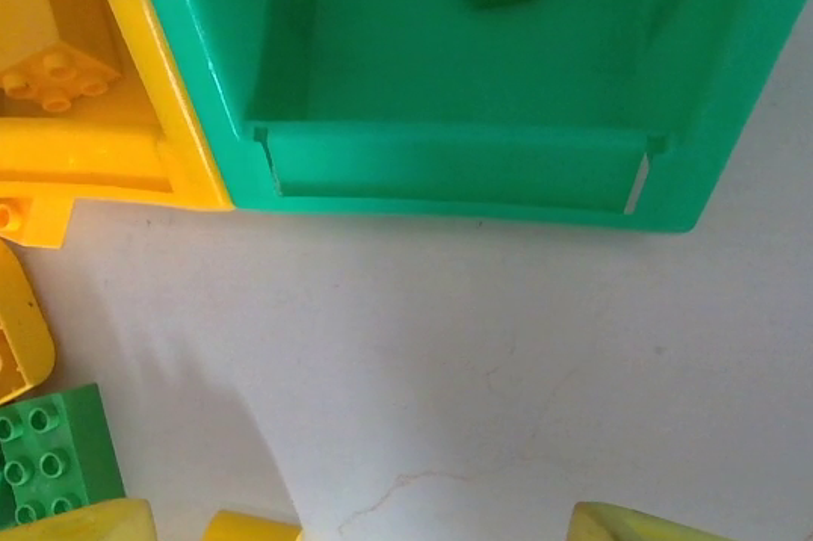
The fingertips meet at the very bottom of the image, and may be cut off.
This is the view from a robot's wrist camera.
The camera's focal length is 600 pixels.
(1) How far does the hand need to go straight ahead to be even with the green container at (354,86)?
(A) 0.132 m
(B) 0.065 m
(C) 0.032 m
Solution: (A)
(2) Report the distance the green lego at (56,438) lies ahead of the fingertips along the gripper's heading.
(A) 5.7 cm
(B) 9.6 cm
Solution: (B)
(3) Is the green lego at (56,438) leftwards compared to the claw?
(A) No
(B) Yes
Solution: (B)
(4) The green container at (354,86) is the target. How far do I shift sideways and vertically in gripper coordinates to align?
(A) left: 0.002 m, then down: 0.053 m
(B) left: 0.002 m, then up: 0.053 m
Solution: (B)
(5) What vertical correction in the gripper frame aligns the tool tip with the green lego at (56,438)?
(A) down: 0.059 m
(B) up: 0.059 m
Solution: (A)
